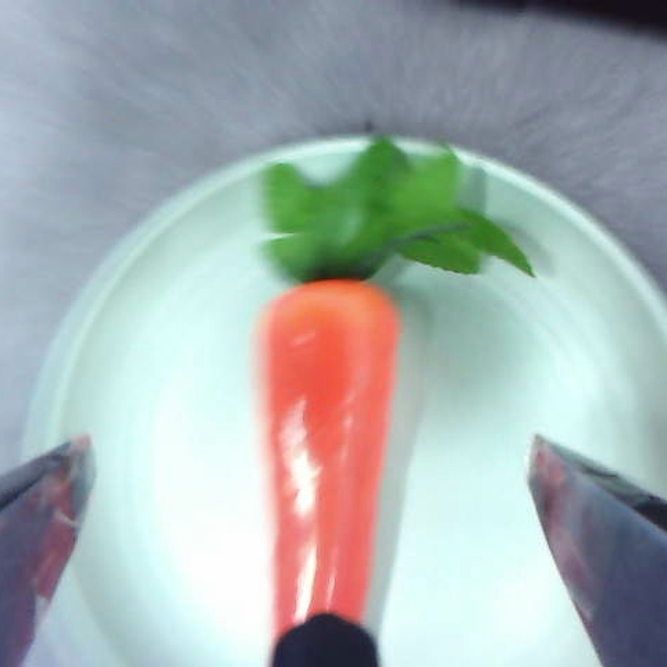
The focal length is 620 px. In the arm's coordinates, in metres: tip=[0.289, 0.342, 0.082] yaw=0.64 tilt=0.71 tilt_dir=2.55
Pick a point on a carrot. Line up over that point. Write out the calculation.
Carrot: at (330, 416)
Spot straight below the gripper: (374, 474)
Offset right in the image ≈ -0.006 m
Offset up in the image ≈ 0.013 m
Image right, in the arm's axes = (cos(yaw), sin(yaw)) = (cos(0.64), sin(0.64)) = (0.802, 0.597)
Image up, in the arm's axes = (-sin(yaw), cos(yaw)) = (-0.597, 0.802)
Move = offset right × image right + offset up × image up = -0.006 × (0.802, 0.597) + 0.013 × (-0.597, 0.802) = (-0.013, 0.007) m
Target = tip + move = (0.289, 0.342) + (-0.013, 0.007) = (0.276, 0.349) m
Length of the move = √((-0.013)² + 0.007²) = 0.015 m
Lined up before the move (within 0.02 m)? 0.015 < 0.02, so yes
